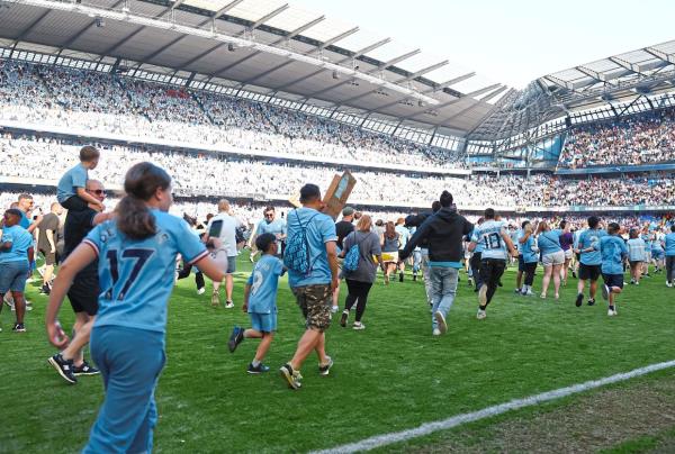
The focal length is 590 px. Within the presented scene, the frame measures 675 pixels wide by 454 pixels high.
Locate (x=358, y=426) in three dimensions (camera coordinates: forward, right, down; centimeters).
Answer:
(418, 15, 140)

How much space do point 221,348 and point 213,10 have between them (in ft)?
102

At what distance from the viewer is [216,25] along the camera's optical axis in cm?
3597

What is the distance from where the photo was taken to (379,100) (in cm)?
5075

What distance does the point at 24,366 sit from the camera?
581cm

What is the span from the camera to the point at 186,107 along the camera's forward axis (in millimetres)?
45219

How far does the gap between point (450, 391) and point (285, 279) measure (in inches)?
430

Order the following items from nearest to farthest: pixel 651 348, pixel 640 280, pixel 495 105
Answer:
pixel 651 348 → pixel 640 280 → pixel 495 105

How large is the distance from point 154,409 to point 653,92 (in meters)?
52.7

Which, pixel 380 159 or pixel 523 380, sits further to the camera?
pixel 380 159

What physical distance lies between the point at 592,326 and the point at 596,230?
9.97 feet

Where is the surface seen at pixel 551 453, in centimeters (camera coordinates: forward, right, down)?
(371, 134, 142)

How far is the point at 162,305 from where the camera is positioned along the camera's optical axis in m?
2.64

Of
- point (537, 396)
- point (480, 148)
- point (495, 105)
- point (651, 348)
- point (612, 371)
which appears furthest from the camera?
point (480, 148)

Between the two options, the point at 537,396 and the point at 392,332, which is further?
the point at 392,332

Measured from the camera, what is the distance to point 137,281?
8.49 ft

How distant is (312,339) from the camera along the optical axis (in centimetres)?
521

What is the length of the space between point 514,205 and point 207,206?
30.1 m

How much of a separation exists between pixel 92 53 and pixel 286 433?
4056cm

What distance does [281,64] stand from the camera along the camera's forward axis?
41812mm

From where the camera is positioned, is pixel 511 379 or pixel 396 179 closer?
pixel 511 379

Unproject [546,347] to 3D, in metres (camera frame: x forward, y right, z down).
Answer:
(7.29, 2.56, 1.48)

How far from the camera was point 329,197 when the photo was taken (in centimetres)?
534
